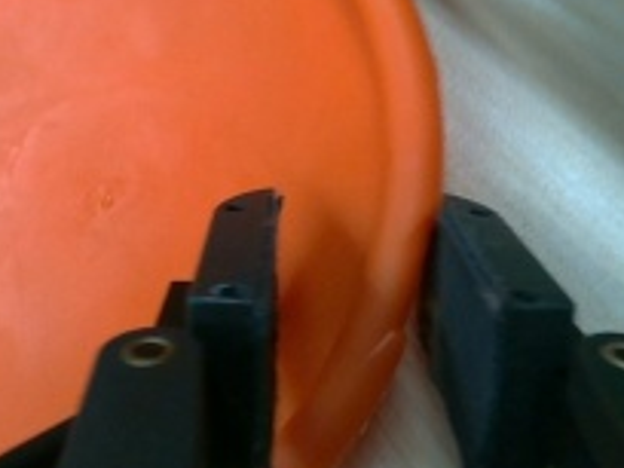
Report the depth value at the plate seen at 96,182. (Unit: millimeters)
133
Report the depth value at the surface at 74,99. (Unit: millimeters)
145
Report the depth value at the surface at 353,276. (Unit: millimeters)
96
